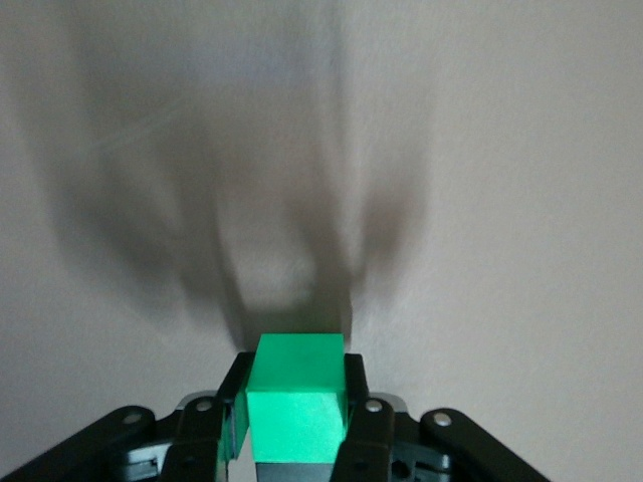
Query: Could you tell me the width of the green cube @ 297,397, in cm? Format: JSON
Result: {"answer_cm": 3.3}
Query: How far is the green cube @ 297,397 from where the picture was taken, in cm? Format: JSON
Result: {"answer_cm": 13.0}
